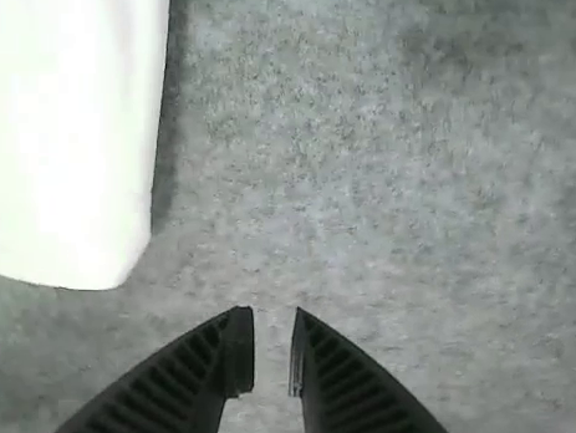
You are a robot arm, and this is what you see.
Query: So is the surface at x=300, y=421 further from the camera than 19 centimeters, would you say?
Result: Yes.
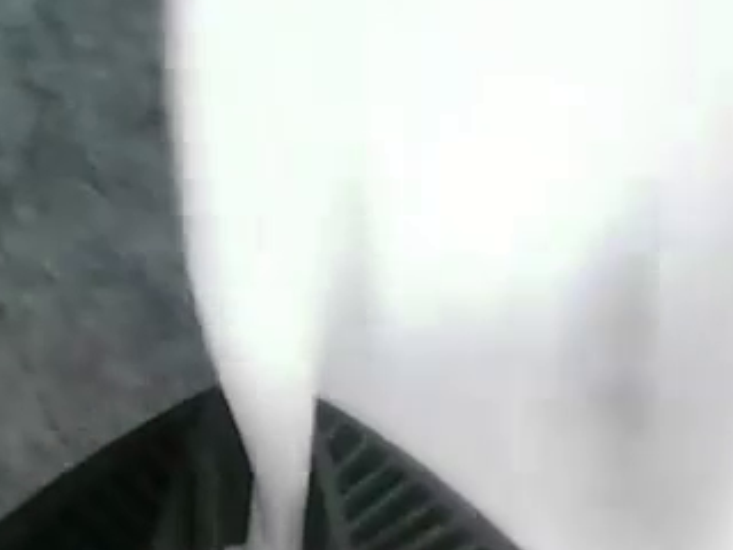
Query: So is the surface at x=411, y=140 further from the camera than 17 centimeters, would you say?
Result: No.
